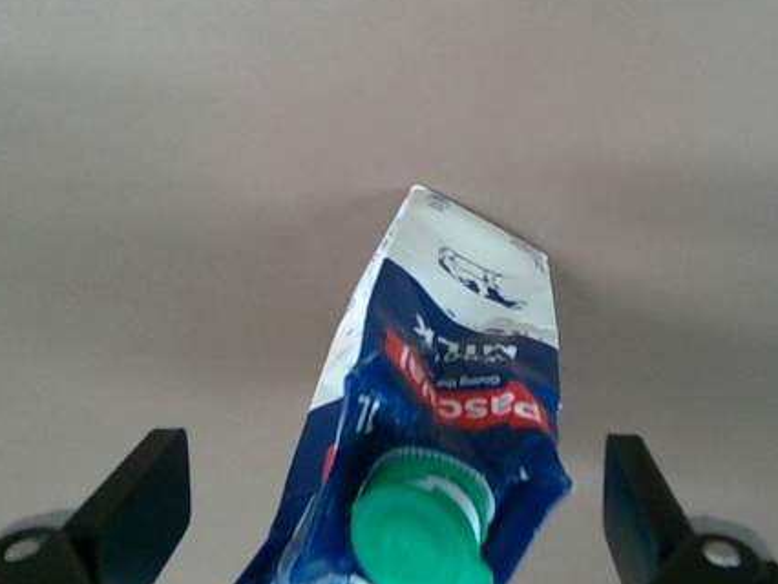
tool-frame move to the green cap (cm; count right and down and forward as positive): [+0.5, +0.9, -1.1]
